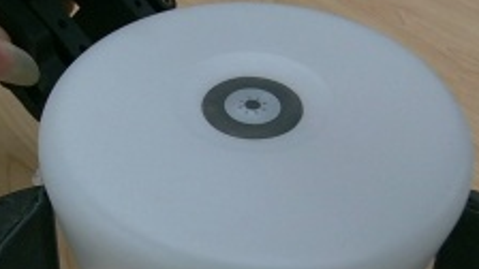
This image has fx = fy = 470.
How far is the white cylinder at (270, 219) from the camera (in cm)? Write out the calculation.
Actual size ≈ 6.2 cm
Opposite edges: (60, 219), (456, 219)
Size in pixels = 456 - 60 = 396 px
Distance from the camera = focal length * actual size / size in pixels = 470 * 6.2 / 396 = 7.4 cm
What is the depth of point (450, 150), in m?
0.077
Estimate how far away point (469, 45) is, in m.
0.317
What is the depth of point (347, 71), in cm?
8.9
